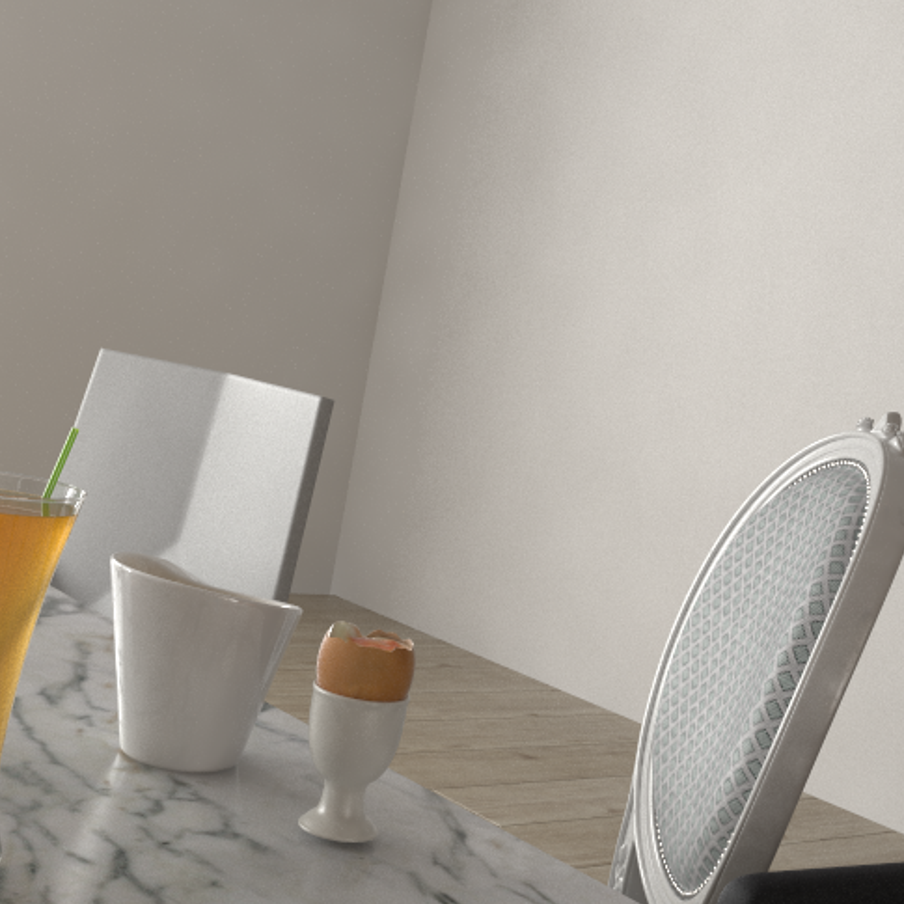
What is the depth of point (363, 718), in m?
0.81
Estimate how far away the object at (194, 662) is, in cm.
95.4
